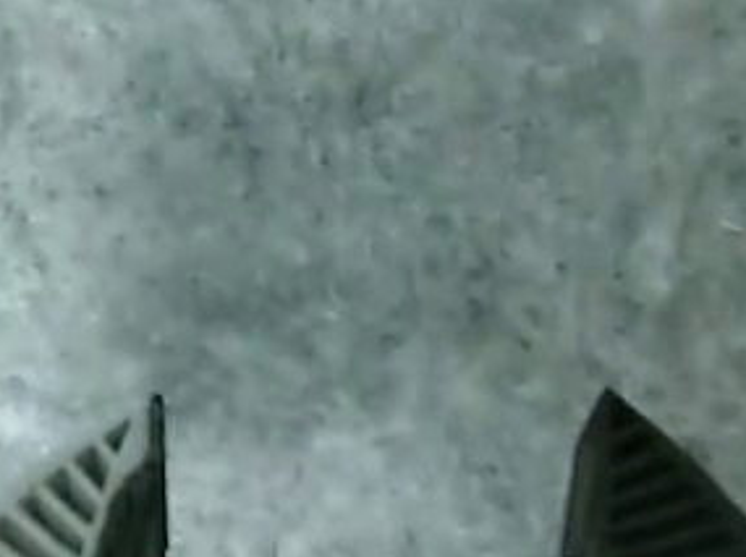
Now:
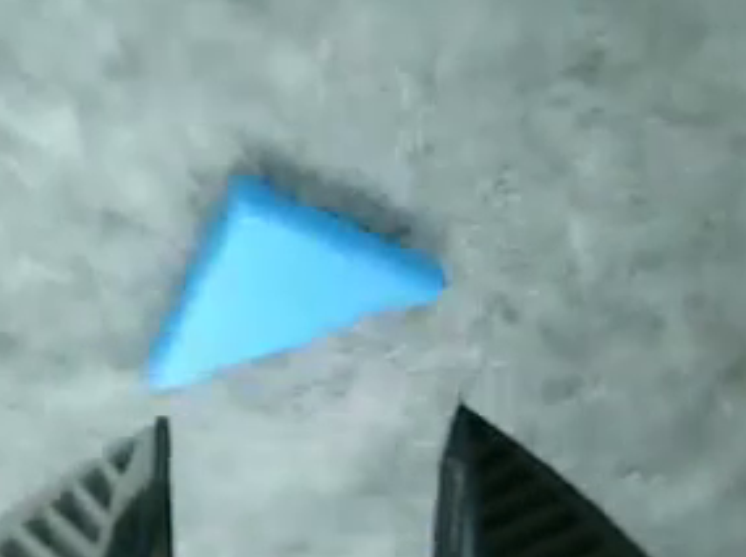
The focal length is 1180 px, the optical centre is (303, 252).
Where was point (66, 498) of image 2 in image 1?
on the gripper
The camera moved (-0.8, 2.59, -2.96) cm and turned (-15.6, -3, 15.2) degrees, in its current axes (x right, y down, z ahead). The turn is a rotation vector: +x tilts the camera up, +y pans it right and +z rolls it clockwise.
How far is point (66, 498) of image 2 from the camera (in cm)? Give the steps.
In image 1: it moves with the camera, so can't triangulate
Depth ≈ 10.8 cm
